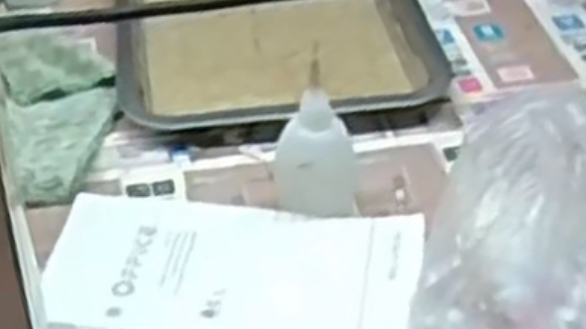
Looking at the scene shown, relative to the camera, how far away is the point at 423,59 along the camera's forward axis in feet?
2.39

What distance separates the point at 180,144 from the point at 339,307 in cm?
16.6

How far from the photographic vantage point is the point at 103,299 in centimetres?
57.4

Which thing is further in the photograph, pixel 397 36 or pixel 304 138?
pixel 397 36

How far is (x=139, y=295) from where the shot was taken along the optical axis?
1.891 ft

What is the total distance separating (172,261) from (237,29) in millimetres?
237

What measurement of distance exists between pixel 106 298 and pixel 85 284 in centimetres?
1.5

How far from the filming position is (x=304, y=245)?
607 millimetres

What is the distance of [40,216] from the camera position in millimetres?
633

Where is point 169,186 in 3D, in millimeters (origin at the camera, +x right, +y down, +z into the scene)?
(-71, 13, 651)

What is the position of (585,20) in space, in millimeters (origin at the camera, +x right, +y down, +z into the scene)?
(204, -101, 789)

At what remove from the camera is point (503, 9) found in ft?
2.63

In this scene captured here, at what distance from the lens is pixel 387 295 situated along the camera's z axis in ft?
1.90

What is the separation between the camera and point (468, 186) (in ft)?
1.75

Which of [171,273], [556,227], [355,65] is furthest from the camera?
[355,65]

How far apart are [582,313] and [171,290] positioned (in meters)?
0.20

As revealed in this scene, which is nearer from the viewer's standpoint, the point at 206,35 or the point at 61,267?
the point at 61,267

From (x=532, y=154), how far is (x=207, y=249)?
18.3cm

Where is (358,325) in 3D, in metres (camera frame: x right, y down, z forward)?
(0.032, 0.079, 0.562)

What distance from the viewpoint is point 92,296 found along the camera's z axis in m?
0.57

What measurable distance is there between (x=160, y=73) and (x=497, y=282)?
31.2cm

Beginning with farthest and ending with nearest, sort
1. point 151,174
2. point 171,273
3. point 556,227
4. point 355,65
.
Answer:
point 355,65
point 151,174
point 171,273
point 556,227

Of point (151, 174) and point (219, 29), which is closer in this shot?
point (151, 174)
